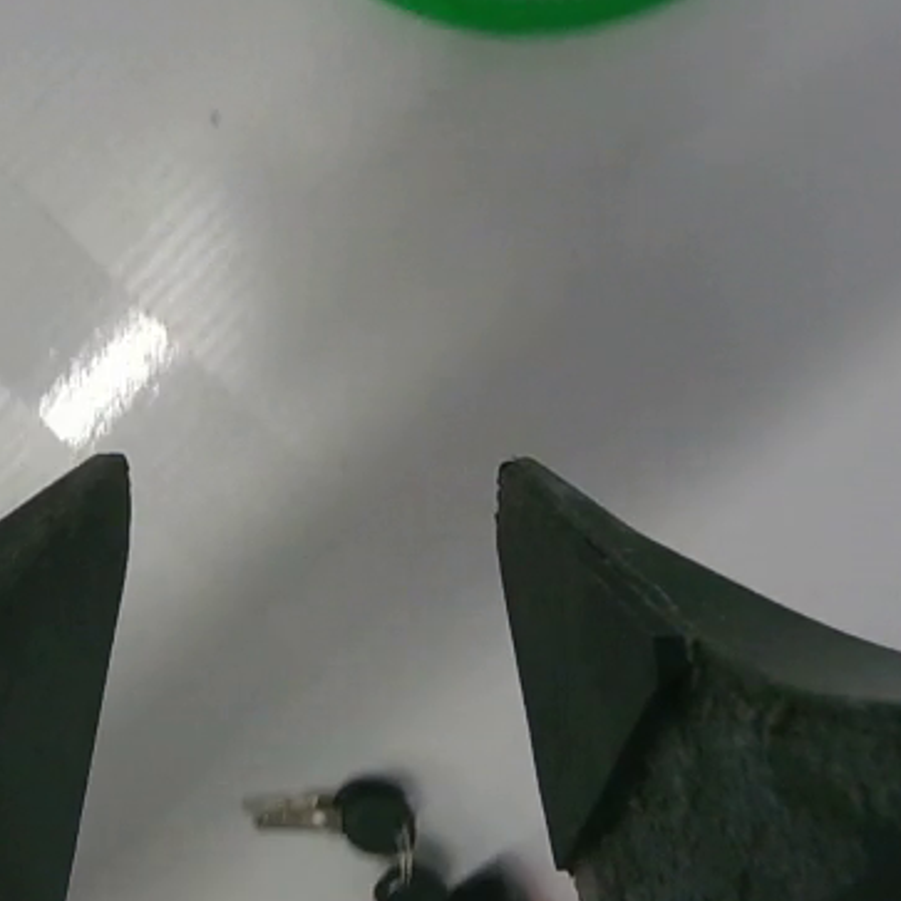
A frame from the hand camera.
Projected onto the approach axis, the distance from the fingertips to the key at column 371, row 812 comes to 0.009 meters.
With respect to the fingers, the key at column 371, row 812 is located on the right.
